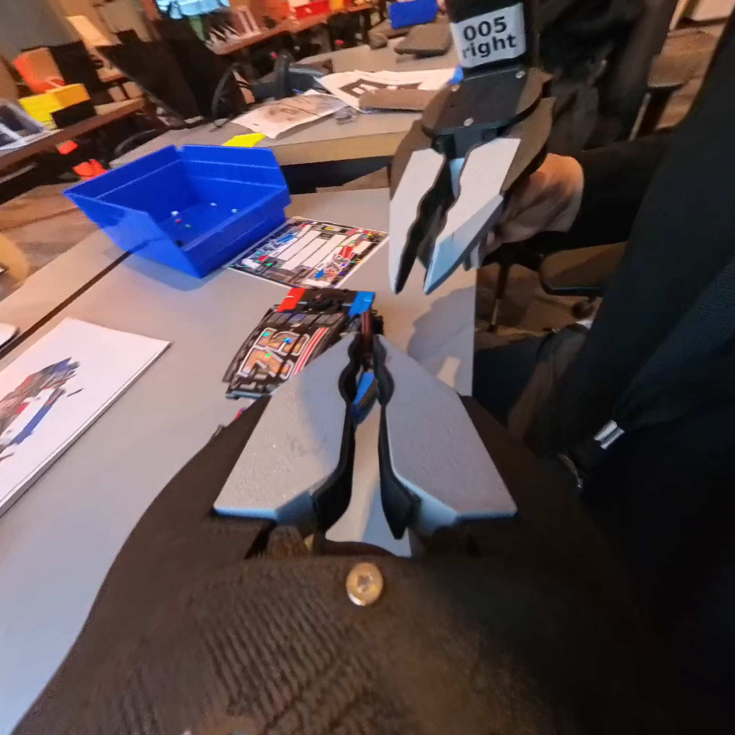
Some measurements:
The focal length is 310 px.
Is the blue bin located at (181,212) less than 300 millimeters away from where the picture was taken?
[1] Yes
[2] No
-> 2
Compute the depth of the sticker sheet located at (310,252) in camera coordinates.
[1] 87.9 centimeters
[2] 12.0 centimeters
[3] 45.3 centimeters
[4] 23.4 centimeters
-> 3
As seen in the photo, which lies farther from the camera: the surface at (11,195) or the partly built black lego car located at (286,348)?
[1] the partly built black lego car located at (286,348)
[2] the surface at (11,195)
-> 2
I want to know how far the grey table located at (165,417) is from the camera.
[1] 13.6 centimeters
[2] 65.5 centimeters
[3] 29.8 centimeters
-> 3
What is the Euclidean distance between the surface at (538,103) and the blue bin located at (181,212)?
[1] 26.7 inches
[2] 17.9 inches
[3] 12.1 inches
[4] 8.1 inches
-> 1
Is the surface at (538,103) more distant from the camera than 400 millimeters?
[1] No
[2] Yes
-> 1
